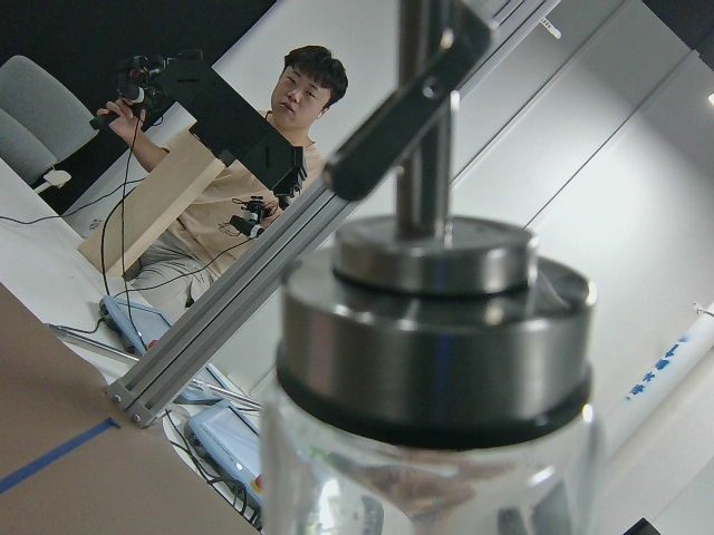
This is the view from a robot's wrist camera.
how far away is the surface at (x=206, y=239) from the surface at (x=581, y=190)
Answer in centimetres.

188.9 cm

how far away is the surface at (x=260, y=517) from the surface at (x=392, y=303)
Answer in centimetres.

77.2 cm

how far away is the surface at (x=202, y=438) from the surface at (x=3, y=321)
Answer in centimetres.

42.1 cm

From the camera, how far is the surface at (x=202, y=438) (centimetres)?

90.5 cm

What's the z-distance of the surface at (x=206, y=239) from the camera (centimetres)?

168.6 cm

For the surface at (x=3, y=321) and the surface at (x=392, y=303), how much farther from the camera is the first (centimetres)?

38.2 cm

